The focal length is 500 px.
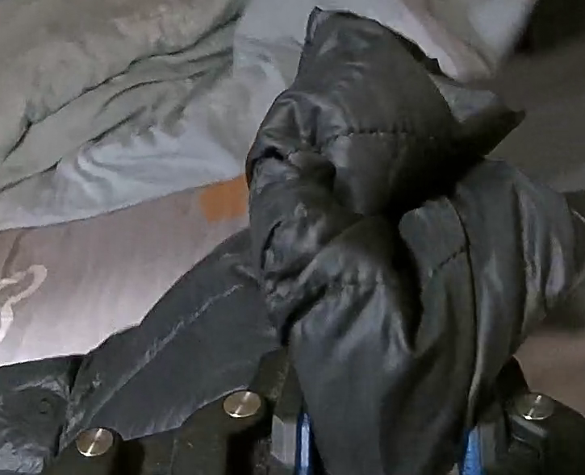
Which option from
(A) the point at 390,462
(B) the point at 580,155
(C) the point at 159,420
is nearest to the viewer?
(A) the point at 390,462

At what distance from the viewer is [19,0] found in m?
0.722

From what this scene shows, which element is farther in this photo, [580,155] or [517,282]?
[580,155]

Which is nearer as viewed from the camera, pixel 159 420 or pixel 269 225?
pixel 269 225

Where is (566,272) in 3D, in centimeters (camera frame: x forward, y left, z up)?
(8.3, -5.1, -0.8)

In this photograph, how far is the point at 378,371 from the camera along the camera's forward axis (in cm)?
7.4

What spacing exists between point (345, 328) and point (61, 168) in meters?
0.681

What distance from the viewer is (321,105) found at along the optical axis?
9.3cm

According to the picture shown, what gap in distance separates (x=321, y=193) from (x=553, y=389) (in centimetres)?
23.2

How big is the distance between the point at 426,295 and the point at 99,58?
0.710m

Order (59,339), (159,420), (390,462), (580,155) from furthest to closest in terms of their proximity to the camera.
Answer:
(59,339)
(580,155)
(159,420)
(390,462)

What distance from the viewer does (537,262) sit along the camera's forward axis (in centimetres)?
8.2

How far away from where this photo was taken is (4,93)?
643 millimetres

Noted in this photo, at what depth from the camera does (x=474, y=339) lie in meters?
0.078

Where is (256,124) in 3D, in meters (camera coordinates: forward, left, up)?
(0.542, 0.042, 0.124)

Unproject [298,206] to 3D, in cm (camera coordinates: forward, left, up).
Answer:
(8.7, -0.1, 0.5)

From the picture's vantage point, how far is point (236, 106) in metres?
0.548

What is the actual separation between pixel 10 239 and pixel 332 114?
0.676 meters

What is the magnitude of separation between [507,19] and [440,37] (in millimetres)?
107

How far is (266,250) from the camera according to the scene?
89 millimetres

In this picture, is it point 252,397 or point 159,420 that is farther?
point 159,420

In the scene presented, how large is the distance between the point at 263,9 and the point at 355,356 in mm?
635

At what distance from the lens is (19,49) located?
0.674 metres
